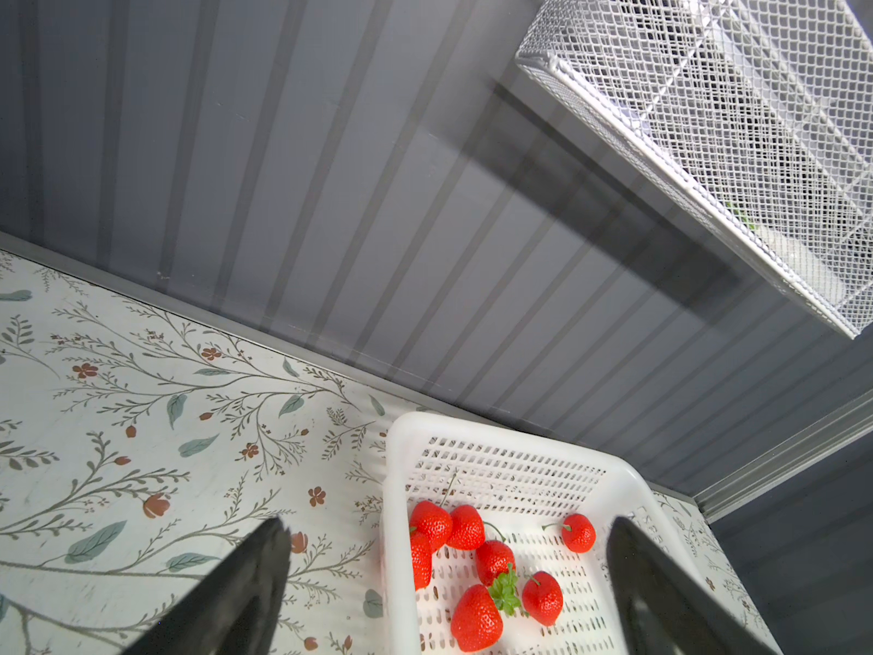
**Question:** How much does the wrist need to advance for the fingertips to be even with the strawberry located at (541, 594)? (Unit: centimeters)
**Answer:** Approx. 13.8cm.

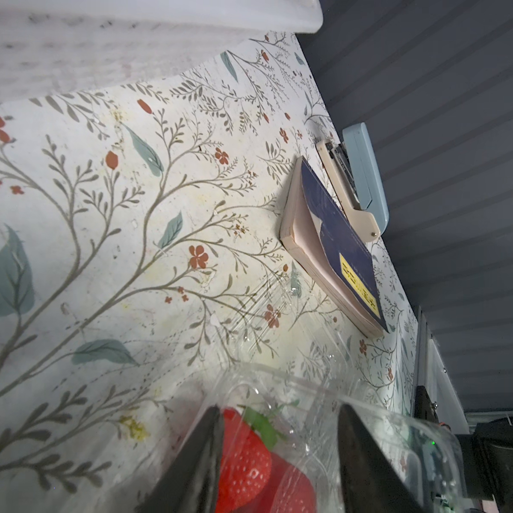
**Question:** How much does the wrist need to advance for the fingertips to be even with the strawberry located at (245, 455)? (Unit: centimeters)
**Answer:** Approx. 1.4cm.

